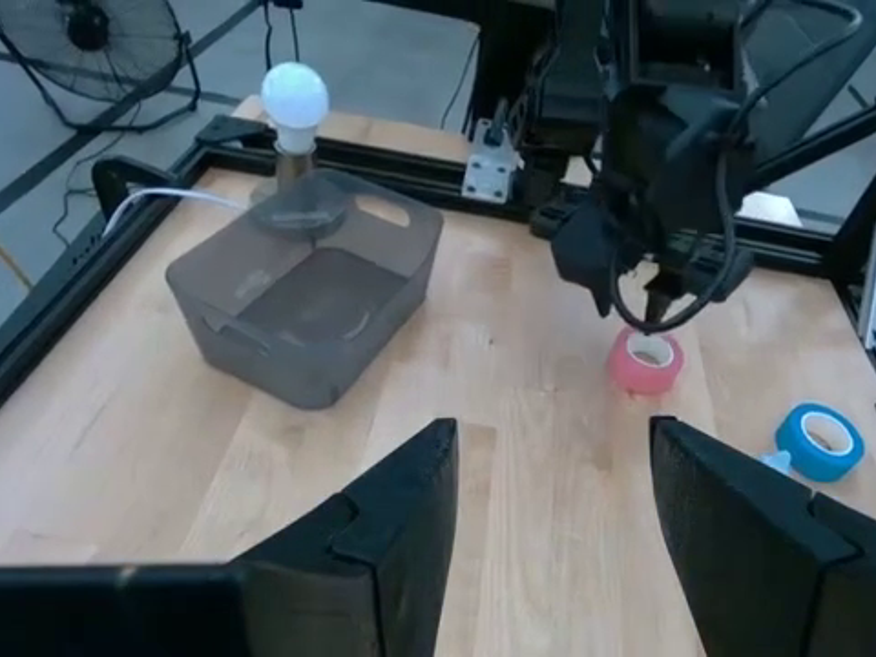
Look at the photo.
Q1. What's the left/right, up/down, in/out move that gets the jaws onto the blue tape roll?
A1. Right by 0.248 meters / down by 0.192 meters / forward by 0.305 meters

